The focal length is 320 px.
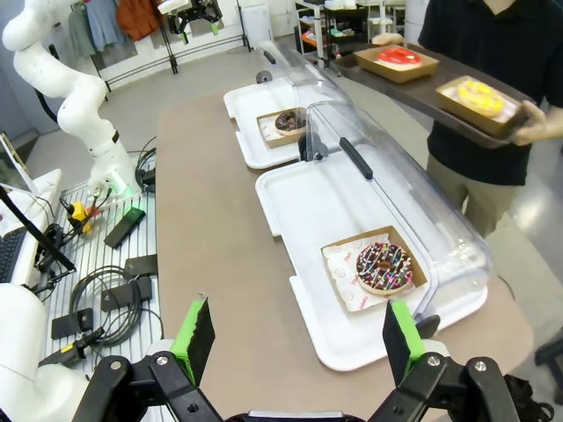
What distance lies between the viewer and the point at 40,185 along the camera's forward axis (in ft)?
3.388

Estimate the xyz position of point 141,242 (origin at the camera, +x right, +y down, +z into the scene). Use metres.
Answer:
(-0.408, 0.074, 0.862)

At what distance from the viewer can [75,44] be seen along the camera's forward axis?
279.7 centimetres

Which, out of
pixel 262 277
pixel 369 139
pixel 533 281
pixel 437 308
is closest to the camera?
pixel 437 308

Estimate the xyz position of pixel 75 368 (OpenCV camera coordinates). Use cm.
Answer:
(-49.9, 36.7, 59.3)

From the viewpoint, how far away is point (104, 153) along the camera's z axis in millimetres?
904

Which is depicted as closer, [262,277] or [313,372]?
[313,372]

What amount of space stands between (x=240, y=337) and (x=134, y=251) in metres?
0.504

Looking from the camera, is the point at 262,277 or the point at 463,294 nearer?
the point at 463,294

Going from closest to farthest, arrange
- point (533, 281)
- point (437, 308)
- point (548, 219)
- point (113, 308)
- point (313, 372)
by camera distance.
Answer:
point (437, 308) → point (313, 372) → point (113, 308) → point (533, 281) → point (548, 219)

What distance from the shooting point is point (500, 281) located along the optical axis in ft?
1.547

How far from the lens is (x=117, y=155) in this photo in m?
0.941

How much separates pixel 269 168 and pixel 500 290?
566 mm

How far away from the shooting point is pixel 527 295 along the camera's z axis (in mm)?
1237

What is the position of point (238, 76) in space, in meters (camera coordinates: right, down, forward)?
(-0.459, -1.485, 3.149)

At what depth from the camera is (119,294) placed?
2.386ft

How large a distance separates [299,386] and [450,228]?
307 millimetres

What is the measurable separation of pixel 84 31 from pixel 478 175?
399.8cm

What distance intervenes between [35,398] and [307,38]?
3.547 meters

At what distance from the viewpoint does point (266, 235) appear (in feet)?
2.046

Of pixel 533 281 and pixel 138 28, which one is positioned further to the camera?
pixel 138 28

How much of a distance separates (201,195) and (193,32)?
3804 millimetres

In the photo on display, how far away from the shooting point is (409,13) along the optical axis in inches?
105.51
